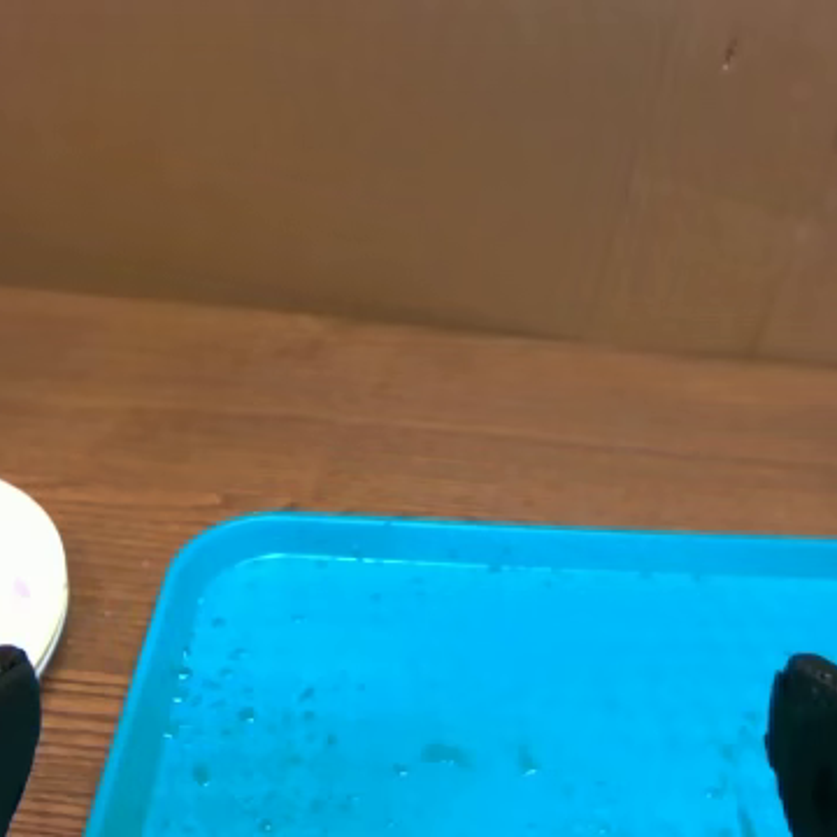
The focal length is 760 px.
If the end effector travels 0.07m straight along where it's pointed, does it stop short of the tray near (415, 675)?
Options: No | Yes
Yes
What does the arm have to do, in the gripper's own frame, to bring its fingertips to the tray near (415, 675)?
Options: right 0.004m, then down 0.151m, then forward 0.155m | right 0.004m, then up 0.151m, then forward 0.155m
right 0.004m, then down 0.151m, then forward 0.155m
